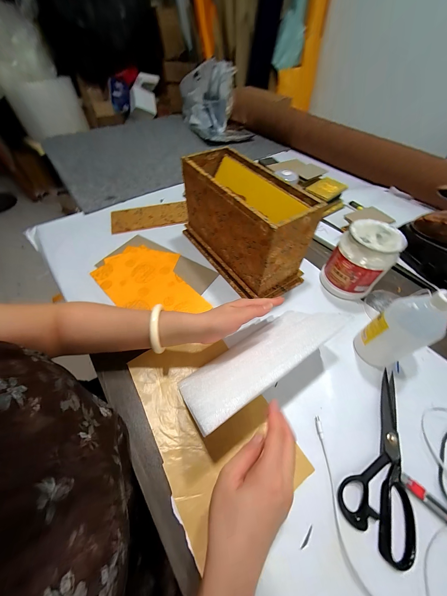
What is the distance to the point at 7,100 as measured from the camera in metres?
1.368

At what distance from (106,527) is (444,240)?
2.593 feet

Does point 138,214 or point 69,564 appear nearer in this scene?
point 69,564

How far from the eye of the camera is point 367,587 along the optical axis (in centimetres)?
24.4

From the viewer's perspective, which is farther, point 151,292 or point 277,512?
point 151,292

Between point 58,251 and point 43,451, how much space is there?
60.1 cm

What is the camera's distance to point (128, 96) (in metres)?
1.604

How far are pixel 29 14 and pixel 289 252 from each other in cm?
235.3

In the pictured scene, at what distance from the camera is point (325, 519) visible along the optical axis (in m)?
0.278

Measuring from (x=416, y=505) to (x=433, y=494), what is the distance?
2.8 centimetres

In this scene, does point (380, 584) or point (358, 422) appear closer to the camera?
point (380, 584)

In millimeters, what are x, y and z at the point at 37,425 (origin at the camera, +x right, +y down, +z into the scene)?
(-169, 116, 194)

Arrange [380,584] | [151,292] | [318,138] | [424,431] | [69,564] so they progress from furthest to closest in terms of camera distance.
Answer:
[318,138], [151,292], [424,431], [380,584], [69,564]

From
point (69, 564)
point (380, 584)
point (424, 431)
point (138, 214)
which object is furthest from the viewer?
point (138, 214)

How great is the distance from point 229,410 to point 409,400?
0.335m

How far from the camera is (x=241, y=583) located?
0.558 ft

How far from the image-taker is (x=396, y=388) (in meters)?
0.380

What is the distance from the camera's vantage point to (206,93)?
1029 millimetres

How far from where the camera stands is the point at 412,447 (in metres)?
0.327

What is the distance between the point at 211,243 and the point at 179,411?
0.363 meters

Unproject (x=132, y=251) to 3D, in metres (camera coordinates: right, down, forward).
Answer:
(-0.237, -0.120, 0.559)

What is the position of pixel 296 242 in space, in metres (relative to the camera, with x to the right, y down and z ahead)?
(0.133, -0.101, 0.389)

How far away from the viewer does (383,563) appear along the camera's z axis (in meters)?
0.258
